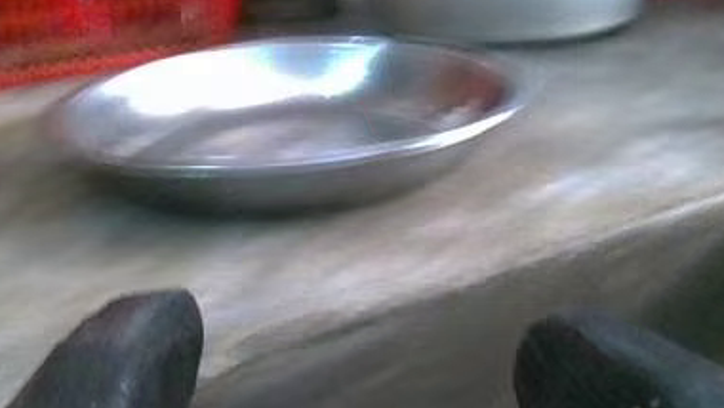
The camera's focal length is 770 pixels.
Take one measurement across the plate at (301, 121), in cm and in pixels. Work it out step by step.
Actual span ≈ 16.2 cm
Edges: (62, 145), (523, 99)
Apparent span = √((523 − 62)² + (145 − 99)²) = 463 px
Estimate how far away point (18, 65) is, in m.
0.476
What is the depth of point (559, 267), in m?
0.237
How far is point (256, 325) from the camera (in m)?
0.205
